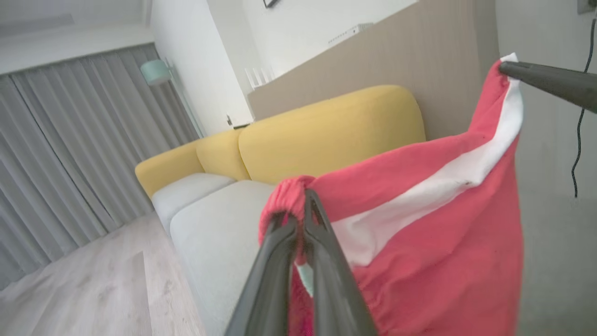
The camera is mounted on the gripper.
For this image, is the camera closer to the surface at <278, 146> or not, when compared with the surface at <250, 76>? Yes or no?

yes

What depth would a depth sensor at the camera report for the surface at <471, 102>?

~0.71 m

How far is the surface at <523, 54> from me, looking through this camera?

~0.71 m

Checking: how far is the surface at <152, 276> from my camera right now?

~1.45 m

